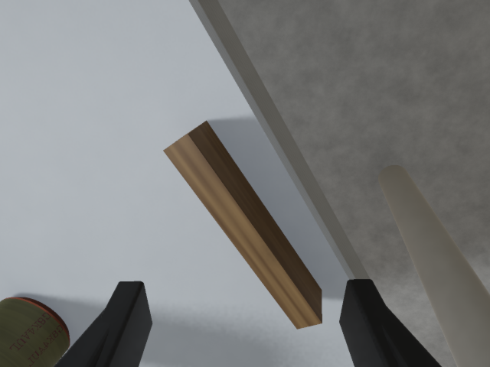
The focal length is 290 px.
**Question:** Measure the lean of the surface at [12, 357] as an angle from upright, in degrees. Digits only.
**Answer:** 0

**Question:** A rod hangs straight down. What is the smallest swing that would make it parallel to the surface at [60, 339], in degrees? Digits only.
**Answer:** 0

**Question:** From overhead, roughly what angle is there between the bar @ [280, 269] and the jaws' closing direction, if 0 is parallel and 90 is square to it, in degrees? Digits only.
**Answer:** 56

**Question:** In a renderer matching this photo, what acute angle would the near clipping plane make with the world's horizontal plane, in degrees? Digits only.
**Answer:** 29

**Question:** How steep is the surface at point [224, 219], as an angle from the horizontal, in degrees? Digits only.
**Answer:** 0

